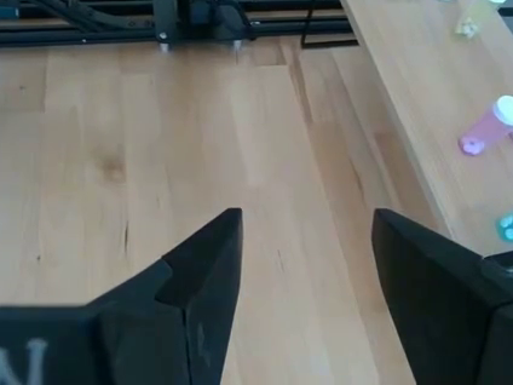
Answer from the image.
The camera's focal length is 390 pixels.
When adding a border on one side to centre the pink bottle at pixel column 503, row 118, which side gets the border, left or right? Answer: right
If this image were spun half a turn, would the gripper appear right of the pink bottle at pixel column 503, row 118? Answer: yes
